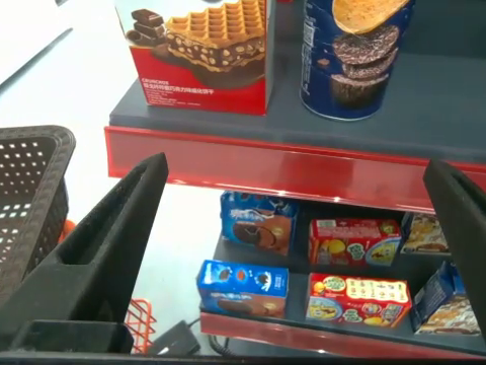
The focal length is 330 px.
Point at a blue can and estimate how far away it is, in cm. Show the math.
Pixel: (353, 29)
Edges: (301, 58), (395, 60)
Size in the image = √((395 - 301)² + (60 - 58)²) = 94 px
Physical size ≈ 6.1 cm
Depth = focal length × physical size / size in the image = 330 × 6.1 / 94 = 21.4 cm
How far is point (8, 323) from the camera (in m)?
0.063
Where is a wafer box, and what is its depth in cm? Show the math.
Pixel: (200, 42)
Edges: (133, 57), (271, 57)
Size in the image = 271 - 133 = 138 px
Physical size ≈ 9.5 cm
Depth = focal length × physical size / size in the image = 330 × 9.5 / 138 = 22.7 cm
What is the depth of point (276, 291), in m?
0.472
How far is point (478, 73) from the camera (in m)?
0.294
